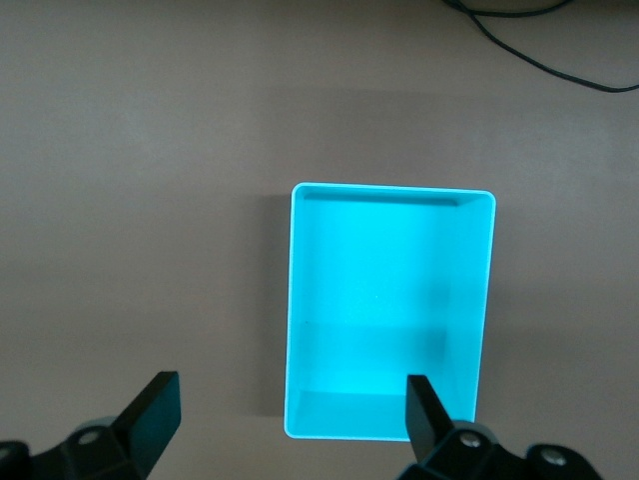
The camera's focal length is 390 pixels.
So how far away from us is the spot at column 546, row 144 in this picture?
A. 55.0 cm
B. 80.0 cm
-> A.
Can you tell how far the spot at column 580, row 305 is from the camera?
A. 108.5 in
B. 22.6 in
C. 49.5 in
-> B.
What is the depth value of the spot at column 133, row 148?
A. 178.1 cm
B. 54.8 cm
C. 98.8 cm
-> B.
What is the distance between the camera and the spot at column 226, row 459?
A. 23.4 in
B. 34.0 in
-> A.
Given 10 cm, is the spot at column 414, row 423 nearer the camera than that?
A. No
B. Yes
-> A.
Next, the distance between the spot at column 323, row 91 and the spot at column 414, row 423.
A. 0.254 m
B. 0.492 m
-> B.
